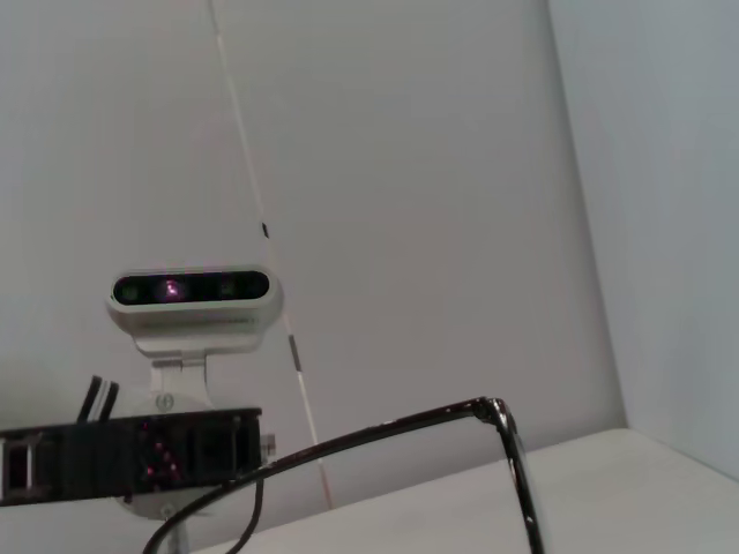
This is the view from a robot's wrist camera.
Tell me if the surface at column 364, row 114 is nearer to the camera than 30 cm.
no
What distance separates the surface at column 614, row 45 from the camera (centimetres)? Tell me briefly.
75.9 cm, roughly.
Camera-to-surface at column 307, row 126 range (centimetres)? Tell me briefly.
It's 83.3 cm away.
